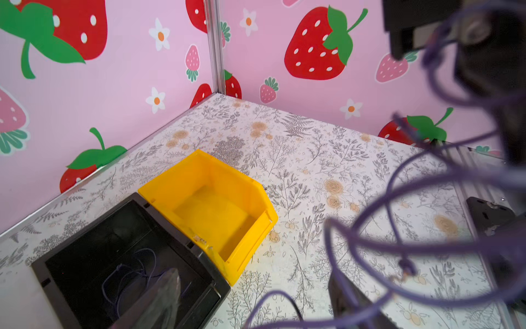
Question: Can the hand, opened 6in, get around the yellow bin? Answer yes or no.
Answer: yes

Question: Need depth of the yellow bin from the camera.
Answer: 12.6in

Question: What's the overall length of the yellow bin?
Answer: 7.0in

